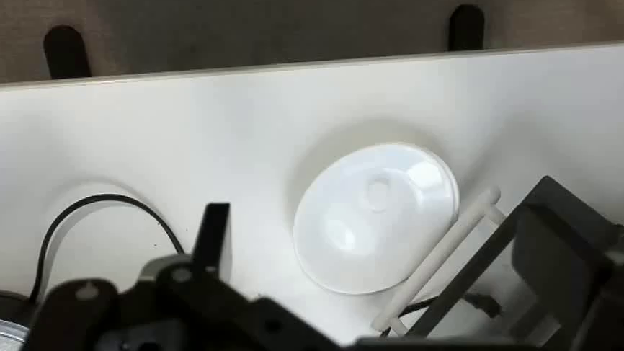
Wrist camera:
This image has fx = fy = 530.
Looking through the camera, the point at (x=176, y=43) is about 119 cm away.
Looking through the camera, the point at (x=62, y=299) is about 10 cm away.
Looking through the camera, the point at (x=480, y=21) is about 130 cm away.
